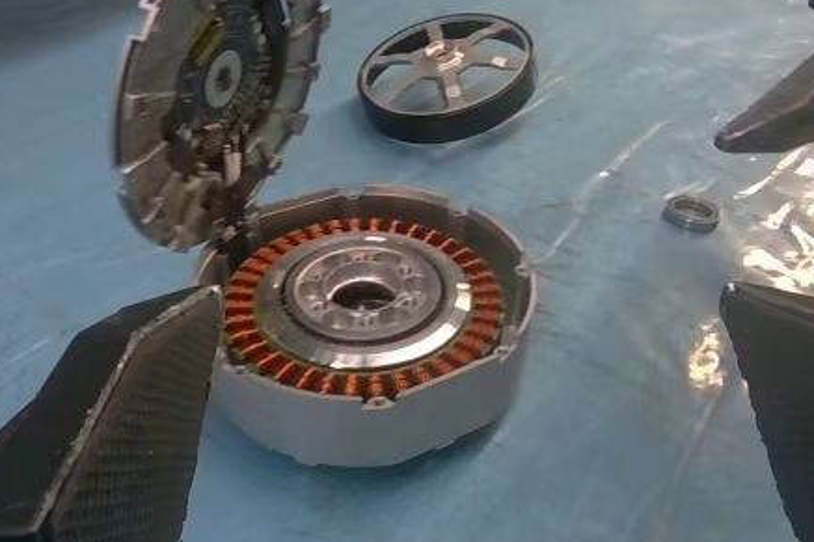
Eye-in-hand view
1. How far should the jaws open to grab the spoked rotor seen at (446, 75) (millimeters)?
80
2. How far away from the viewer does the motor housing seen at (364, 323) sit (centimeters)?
18.9
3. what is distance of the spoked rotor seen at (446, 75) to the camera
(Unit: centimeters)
32.8
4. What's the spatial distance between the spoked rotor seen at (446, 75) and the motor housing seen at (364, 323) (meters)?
0.171
